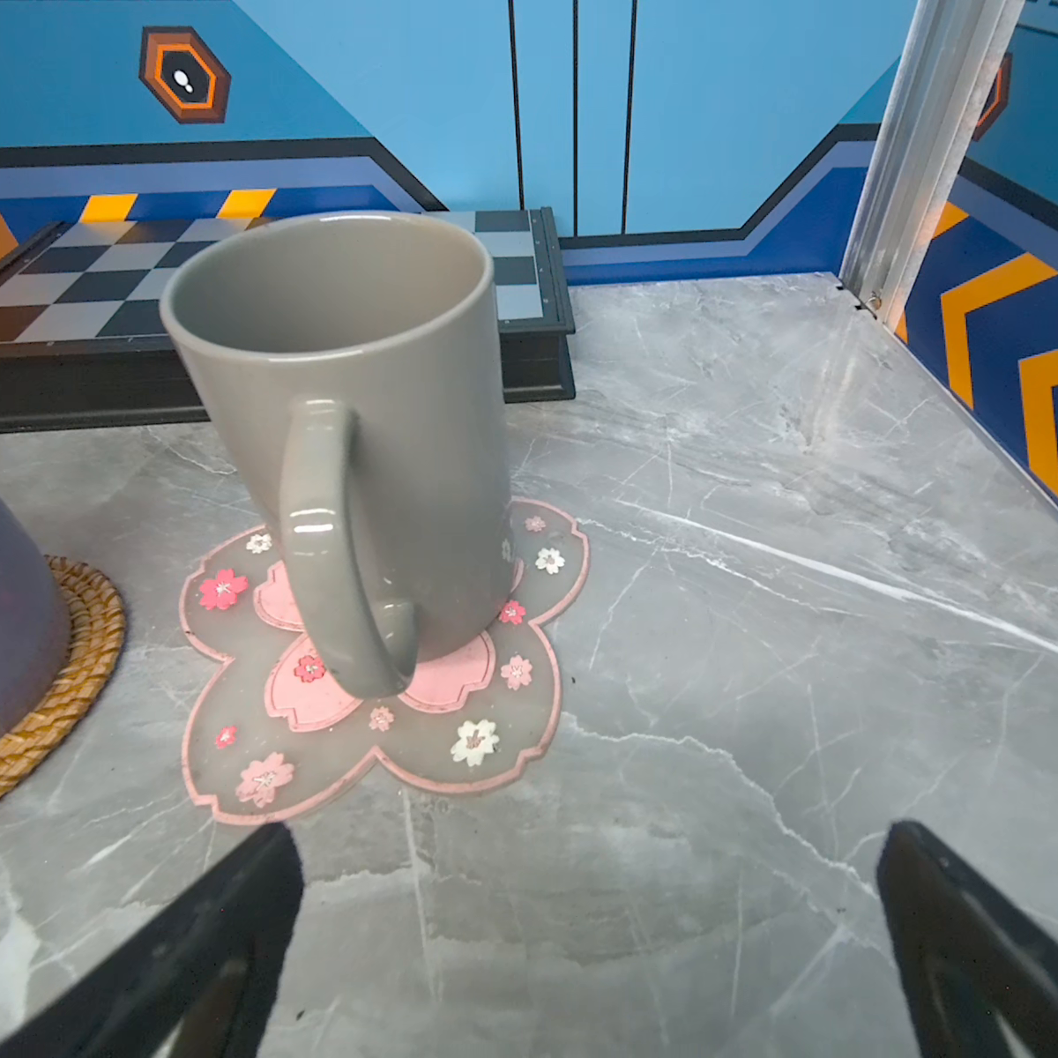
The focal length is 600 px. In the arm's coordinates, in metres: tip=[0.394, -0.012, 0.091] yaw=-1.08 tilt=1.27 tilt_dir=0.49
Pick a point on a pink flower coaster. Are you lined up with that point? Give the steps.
Pink flower coaster: at (281, 740)
Where the gripper would land if it went straight down: (578, 970)
Error right in the image ≈ -0.094 m
Error up in the image ≈ 0.057 m
Image right, in the arm's axes = (cos(yaw), sin(yaw)) = (cos(-1.08), sin(-1.08)) = (0.471, -0.882)
Image up, in the arm's axes = (-sin(yaw), cos(yaw)) = (0.882, 0.471)
Move = error right × image right + error up × image up = -0.094 × (0.471, -0.882) + 0.057 × (0.882, 0.471) = (0.006, 0.110) m
Goal = tip + move = (0.394, -0.012) + (0.006, 0.110) = (0.400, 0.098) m
Length of the move = √(0.006² + 0.110²) = 0.110 m
Lined up (within 0.02 m)? 0.110 ≥ 0.02, so no
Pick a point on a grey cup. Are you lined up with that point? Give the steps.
Grey cup: at (328, 321)
Where the gripper would land if it went straight down: (578, 970)
Error right in the image ≈ -0.081 m
Error up in the image ≈ 0.145 m
Image right, in the arm's axes = (cos(yaw), sin(yaw)) = (cos(-1.08), sin(-1.08)) = (0.471, -0.882)
Image up, in the arm's axes = (-sin(yaw), cos(yaw)) = (0.882, 0.471)
Move = error right × image right + error up × image up = -0.081 × (0.471, -0.882) + 0.145 × (0.882, 0.471) = (0.090, 0.140) m
Goal = tip + move = (0.394, -0.012) + (0.090, 0.140) = (0.484, 0.128) m
Length of the move = √(0.090² + 0.140²) = 0.166 m
Lined up (within 0.02 m)? 0.166 ≥ 0.02, so no
